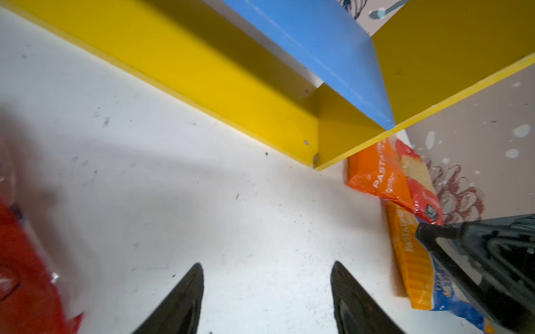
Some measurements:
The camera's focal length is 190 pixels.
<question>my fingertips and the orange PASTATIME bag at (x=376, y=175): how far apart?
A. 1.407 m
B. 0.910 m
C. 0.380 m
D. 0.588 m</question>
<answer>C.</answer>
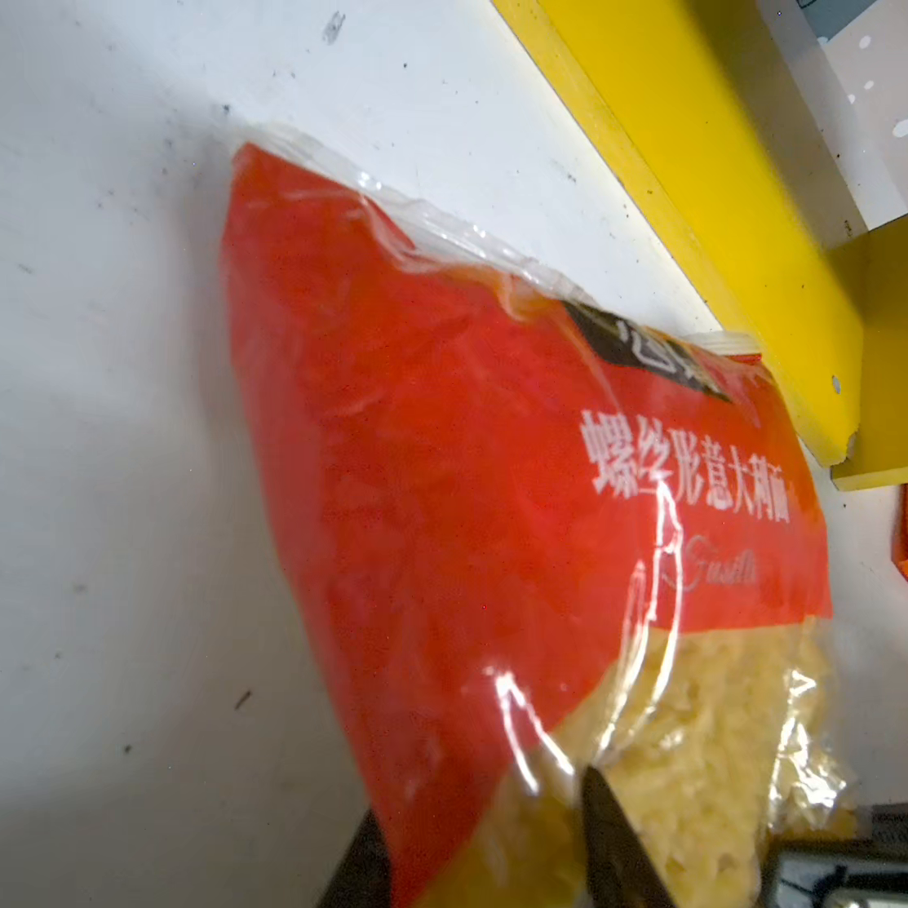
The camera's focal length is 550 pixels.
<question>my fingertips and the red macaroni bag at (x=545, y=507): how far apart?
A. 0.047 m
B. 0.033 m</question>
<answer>A.</answer>
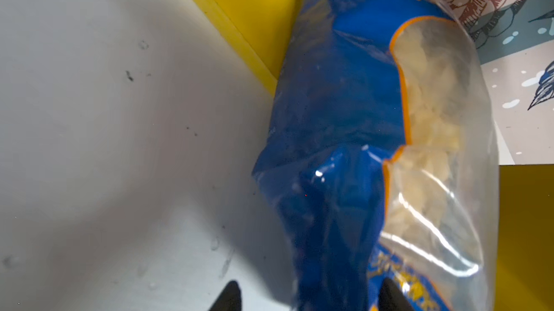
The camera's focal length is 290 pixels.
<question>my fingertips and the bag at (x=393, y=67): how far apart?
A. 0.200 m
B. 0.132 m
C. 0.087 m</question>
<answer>C.</answer>
